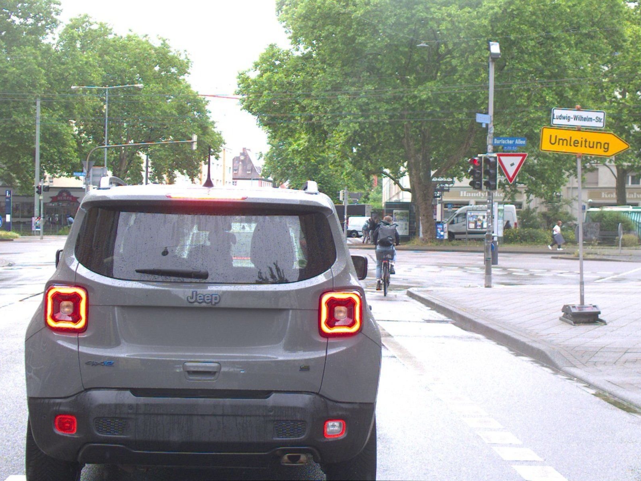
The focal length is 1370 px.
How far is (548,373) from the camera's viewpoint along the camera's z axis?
1425 centimetres

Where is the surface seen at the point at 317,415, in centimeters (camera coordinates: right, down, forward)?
(-2, 82, 649)

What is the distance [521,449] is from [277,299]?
3.62 meters

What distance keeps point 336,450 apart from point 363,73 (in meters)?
70.3

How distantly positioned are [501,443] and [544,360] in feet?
20.9

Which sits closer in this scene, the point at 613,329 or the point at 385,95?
the point at 613,329

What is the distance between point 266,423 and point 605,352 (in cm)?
944

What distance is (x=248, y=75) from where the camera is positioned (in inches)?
3116

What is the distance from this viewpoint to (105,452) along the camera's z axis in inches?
252

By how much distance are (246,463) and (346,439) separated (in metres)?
0.48

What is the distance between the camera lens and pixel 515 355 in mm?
16207

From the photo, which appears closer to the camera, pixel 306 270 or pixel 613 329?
pixel 306 270

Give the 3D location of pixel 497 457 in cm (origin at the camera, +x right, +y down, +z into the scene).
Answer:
(116, 141, 901)

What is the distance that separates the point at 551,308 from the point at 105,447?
16996mm

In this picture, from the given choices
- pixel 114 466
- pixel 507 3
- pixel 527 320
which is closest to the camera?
pixel 114 466

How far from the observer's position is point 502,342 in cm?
1855

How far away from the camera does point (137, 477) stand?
676 centimetres

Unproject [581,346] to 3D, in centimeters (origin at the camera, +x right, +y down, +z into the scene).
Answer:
(299, 121, 1580)

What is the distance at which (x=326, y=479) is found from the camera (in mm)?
6468

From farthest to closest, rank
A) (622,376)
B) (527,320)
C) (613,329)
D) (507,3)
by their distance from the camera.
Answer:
1. (507,3)
2. (527,320)
3. (613,329)
4. (622,376)

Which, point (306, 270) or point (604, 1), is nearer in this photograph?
point (306, 270)

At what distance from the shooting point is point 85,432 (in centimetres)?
640

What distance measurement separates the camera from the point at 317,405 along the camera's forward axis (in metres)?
6.50
